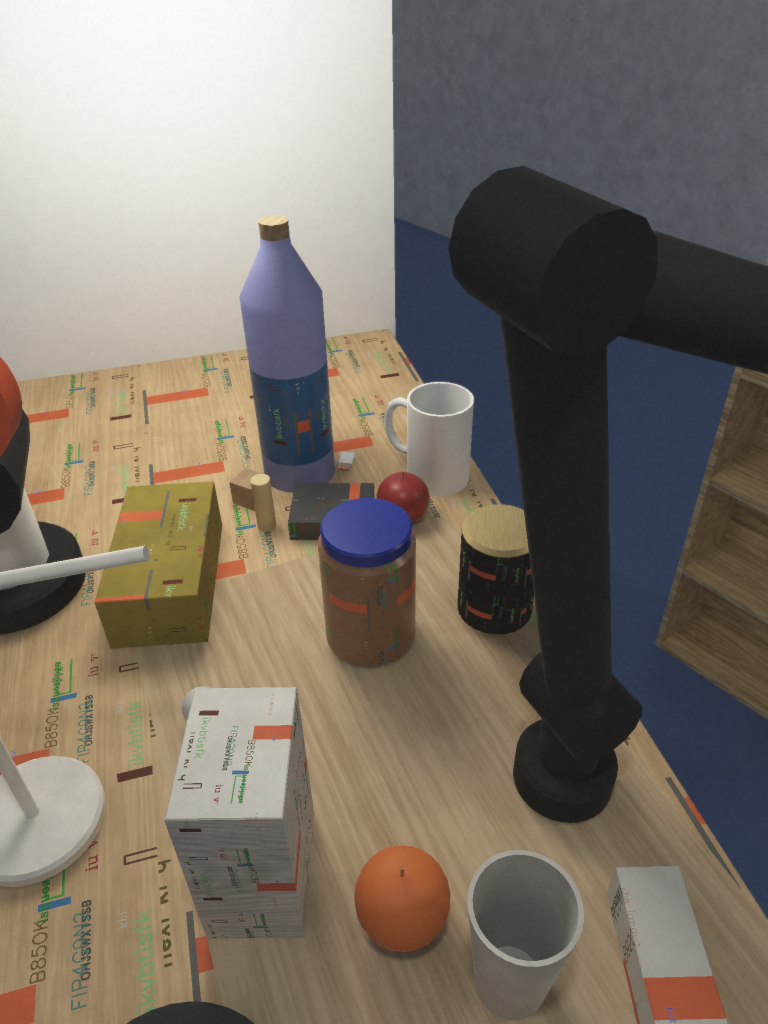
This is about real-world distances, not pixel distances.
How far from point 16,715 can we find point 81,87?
757 mm

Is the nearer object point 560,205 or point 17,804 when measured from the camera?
point 560,205

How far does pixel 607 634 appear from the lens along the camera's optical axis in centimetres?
50.5

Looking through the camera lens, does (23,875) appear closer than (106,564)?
No

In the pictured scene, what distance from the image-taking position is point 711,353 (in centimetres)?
36.6

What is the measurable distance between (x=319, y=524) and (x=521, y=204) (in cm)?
58.3

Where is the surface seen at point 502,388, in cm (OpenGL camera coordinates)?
(44.5, 46.4, -298.0)

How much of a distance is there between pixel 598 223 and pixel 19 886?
23.40 inches

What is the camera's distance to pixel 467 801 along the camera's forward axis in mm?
635

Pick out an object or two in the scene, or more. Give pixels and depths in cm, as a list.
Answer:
- box (244,812): 46.1 cm
- jar (368,580): 66.8 cm

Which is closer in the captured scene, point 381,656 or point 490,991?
point 490,991

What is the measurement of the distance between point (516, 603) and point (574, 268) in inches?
18.73

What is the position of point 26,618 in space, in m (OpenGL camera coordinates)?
(-0.351, -0.105, -0.780)

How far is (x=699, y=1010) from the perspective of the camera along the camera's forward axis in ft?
1.577

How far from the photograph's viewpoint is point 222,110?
40.82 inches

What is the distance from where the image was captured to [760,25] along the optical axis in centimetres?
264.4

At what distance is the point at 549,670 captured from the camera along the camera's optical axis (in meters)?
0.536

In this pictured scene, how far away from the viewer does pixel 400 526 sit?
68.4 cm
